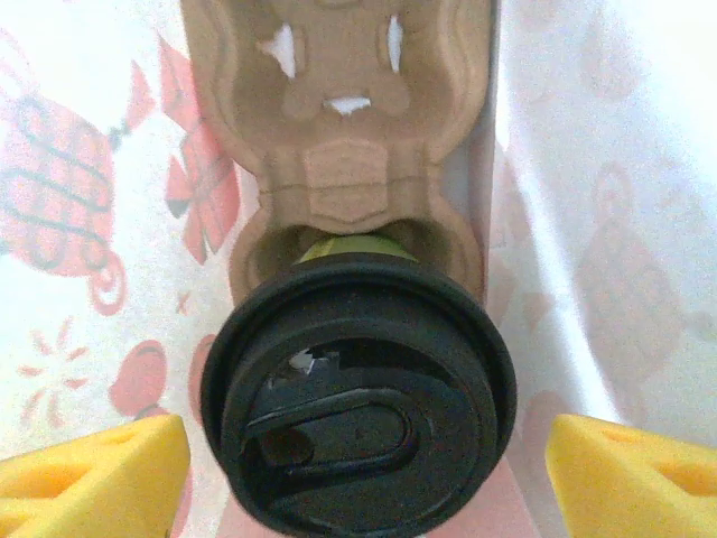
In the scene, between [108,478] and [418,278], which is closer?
[108,478]

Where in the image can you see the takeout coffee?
(359, 392)

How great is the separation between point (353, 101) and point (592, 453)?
16.4 cm

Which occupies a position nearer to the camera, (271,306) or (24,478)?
(24,478)

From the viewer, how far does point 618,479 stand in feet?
0.225

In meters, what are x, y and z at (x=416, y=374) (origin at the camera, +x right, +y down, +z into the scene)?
(0.012, 0.022, 0.095)

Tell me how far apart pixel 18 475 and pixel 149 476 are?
0.76 inches

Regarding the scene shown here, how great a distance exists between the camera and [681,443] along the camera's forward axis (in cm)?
7.4

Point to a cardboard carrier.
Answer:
(347, 135)

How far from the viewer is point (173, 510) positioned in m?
0.088

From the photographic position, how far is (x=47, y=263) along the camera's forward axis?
0.313 ft

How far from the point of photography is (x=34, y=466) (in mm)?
70

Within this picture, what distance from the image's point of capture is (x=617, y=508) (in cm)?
6.9

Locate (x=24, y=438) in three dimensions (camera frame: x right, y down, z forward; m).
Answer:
(-0.068, 0.033, 0.087)

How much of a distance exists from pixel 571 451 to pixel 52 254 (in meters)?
0.117

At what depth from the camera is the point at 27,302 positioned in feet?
0.295

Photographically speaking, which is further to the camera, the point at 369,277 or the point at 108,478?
the point at 369,277

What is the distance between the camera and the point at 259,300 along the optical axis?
0.106m
